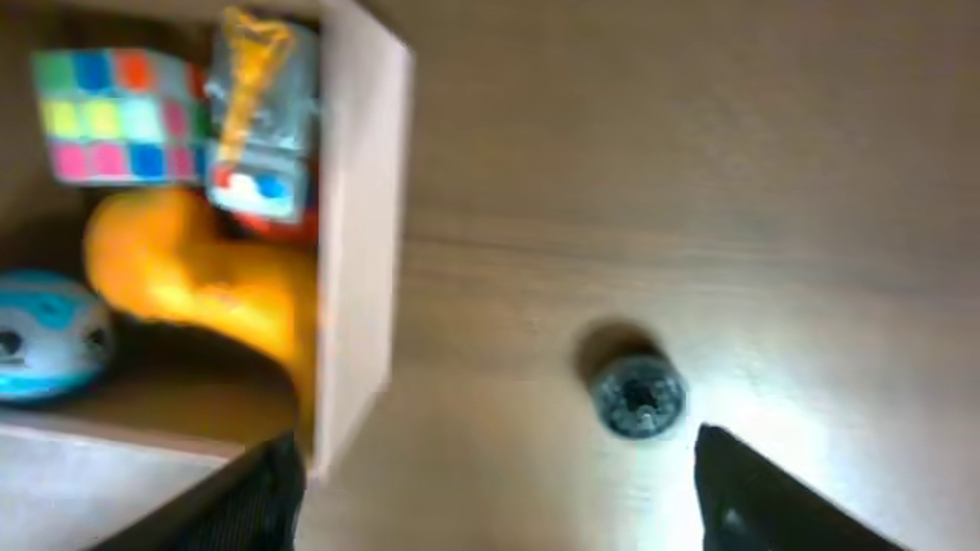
From the end effector fingertips to the small dark round puck it is 8 inches.
From the end effector fingertips to the blue ball it is 9 inches.
From the end effector fingertips to the yellow toy at x=178, y=276 it is 8 inches.
From the end effector fingertips to the colourful puzzle cube it is 9 inches.
